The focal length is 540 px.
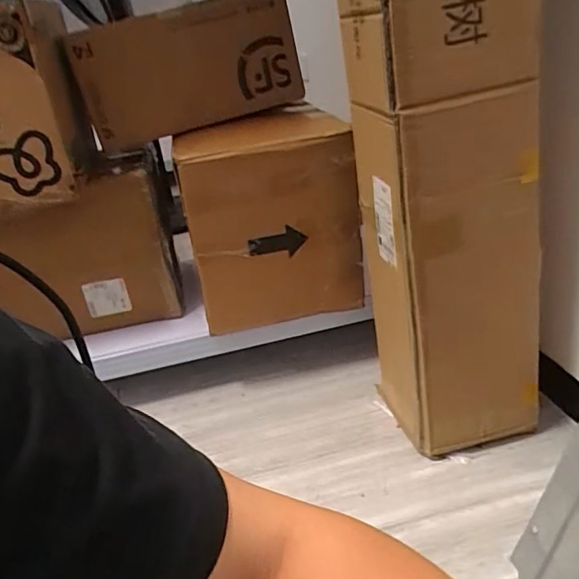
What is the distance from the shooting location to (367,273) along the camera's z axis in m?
1.03

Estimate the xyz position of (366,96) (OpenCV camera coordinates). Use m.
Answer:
(0.110, -0.274, 0.761)

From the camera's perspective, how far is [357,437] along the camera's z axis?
37.63 inches

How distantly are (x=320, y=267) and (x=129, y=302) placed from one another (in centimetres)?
38.6

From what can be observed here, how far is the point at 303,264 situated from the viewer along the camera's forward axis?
3.248 feet

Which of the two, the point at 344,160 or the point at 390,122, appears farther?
the point at 344,160

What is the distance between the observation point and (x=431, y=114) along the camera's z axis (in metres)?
0.67

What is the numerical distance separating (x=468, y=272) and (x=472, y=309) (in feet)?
0.22

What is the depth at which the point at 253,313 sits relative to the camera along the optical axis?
1003mm

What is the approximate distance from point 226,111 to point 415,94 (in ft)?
2.03

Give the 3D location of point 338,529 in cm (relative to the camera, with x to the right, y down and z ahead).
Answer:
(2.5, 12.2, 27.2)

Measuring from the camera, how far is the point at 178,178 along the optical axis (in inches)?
34.90

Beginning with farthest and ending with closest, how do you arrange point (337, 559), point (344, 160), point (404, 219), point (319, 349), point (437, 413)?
point (319, 349), point (344, 160), point (437, 413), point (404, 219), point (337, 559)

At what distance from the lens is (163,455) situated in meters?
0.26

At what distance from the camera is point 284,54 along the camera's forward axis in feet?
3.19

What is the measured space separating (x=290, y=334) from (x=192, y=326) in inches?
7.66

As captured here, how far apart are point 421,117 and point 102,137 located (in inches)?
23.94

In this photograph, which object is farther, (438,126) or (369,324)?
(369,324)

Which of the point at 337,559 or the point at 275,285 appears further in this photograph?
the point at 275,285

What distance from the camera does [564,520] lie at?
0.38m

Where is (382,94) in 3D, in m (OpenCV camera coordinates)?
(0.118, -0.247, 0.678)

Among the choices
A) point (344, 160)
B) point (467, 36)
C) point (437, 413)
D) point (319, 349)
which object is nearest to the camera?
point (467, 36)

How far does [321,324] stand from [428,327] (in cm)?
30.6
